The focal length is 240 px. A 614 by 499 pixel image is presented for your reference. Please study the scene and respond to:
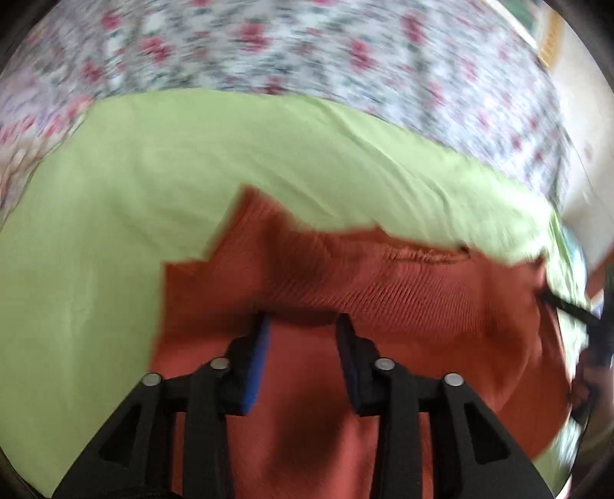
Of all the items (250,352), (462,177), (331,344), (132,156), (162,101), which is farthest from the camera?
(462,177)

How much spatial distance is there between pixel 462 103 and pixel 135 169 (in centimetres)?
47.8

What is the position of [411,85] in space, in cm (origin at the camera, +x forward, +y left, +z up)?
(25.3, -16.0, 25.3)

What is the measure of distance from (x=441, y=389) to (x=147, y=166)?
275 millimetres

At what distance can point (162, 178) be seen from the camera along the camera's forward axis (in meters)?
0.186

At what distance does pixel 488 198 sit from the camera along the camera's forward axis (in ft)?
1.039

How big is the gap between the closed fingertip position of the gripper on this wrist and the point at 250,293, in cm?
3.3

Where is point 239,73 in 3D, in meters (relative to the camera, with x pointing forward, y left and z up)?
(0.232, 0.083, 0.241)

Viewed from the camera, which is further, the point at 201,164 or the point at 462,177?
the point at 462,177

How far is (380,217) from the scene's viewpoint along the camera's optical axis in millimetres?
230

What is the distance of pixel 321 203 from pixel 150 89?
305mm

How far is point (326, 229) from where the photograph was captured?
20.6 centimetres

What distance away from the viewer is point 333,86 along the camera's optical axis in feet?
0.856

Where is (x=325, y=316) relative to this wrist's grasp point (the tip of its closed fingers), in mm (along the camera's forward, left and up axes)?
(17, -15, -2)

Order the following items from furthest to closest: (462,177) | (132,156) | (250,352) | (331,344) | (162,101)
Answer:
(462,177) > (162,101) > (132,156) > (331,344) > (250,352)

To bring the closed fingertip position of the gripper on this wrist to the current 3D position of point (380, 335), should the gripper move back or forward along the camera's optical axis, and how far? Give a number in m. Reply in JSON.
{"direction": "forward", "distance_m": 0.030}

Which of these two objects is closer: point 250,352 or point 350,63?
point 250,352

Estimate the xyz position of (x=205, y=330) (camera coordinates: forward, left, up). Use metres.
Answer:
(0.126, 0.057, -0.042)

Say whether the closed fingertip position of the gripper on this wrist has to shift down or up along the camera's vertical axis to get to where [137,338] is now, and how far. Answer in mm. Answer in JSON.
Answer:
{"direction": "down", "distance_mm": 20}

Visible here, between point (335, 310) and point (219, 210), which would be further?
point (219, 210)

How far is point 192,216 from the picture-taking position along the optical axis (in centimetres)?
18.0

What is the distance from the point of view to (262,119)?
0.241 meters

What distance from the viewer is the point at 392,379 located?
0.068m

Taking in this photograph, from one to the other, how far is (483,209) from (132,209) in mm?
466

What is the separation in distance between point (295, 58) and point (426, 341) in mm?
346

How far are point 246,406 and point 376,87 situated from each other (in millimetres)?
371

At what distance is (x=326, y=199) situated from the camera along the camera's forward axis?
0.220 meters
